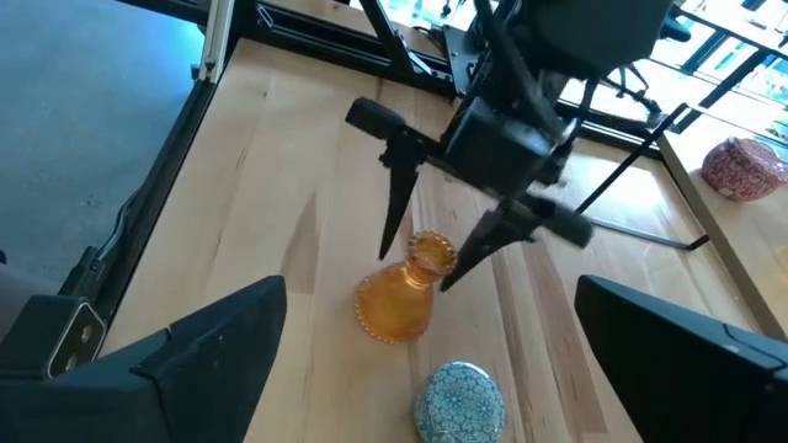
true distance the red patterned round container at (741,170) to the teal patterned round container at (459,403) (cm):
32.9
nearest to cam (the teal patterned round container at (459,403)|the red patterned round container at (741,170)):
teal patterned round container
